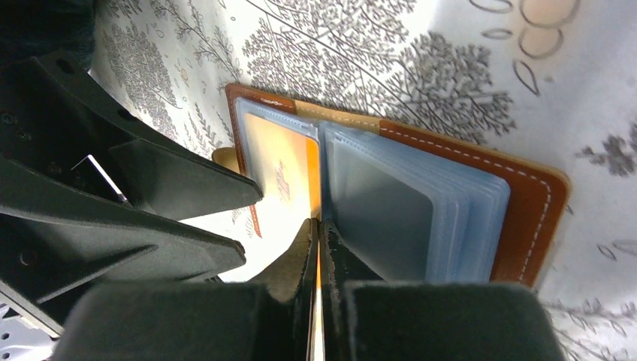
From the camera, point x=17, y=191 is more distant than point x=466, y=62 by 2.4 centimetres.
In this image, the depth of point x=147, y=81 is roughly 27.0 centimetres.
The depth of point x=384, y=179 is 10.8 centimetres.
The actual distance between point x=431, y=130 and point x=147, y=81 is close to 25.7 centimetres.
